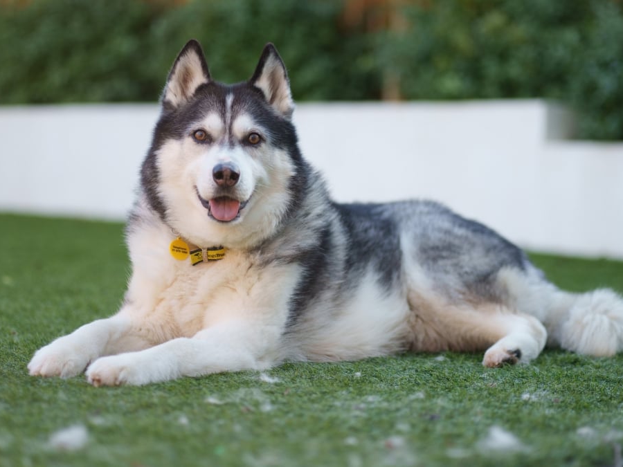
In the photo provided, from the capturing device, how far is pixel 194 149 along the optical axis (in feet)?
12.3

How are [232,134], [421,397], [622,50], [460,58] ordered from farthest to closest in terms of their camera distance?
[460,58] → [622,50] → [232,134] → [421,397]

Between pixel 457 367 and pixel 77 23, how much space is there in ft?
34.9

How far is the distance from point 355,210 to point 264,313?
1059mm

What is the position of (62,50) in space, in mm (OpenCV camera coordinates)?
(-3784, -2779, 13201)

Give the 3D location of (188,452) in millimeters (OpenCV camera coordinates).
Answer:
(-343, 613, 2428)

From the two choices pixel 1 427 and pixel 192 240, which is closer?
pixel 1 427

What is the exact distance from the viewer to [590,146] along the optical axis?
8366mm

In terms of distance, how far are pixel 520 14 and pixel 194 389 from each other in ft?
24.3

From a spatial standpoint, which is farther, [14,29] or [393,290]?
[14,29]

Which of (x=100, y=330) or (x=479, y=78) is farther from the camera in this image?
(x=479, y=78)

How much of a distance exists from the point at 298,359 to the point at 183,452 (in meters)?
1.47

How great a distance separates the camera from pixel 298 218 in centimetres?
396

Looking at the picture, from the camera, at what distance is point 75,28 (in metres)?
12.9

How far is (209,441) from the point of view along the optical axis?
2.53 meters

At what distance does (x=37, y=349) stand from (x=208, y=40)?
27.6 feet

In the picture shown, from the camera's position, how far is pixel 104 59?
12.7m

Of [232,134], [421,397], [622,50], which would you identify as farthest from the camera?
[622,50]

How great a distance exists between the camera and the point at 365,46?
1137cm

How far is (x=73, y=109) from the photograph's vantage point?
1245cm

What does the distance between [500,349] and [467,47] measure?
6.11 m

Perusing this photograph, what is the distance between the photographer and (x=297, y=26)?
37.0 ft

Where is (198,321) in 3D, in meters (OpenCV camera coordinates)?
(-0.49, 0.38, 3.75)
